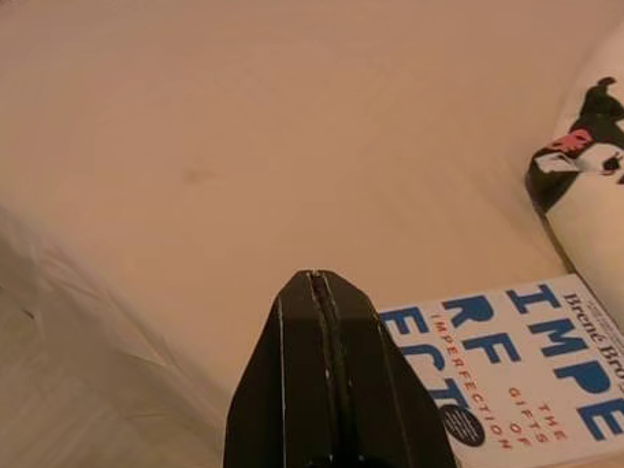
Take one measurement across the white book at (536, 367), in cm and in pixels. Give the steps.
True size ≈ 13.1 cm
Edge pixels: (521, 286), (555, 464)
Apparent size = √((555 − 521)² + (464 − 286)²) = 181 px
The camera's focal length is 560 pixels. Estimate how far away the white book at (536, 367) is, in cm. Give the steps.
Depth = focal length × true size ÷ apparent size = 560 × 13.1 ÷ 181 = 40.5 cm
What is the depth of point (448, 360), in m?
0.388
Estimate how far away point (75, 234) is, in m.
0.504
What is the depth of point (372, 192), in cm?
51.0
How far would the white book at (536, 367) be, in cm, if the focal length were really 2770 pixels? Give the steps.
Depth = focal length × true size ÷ apparent size = 2770 × 13.1 ÷ 181 = 200.5 cm
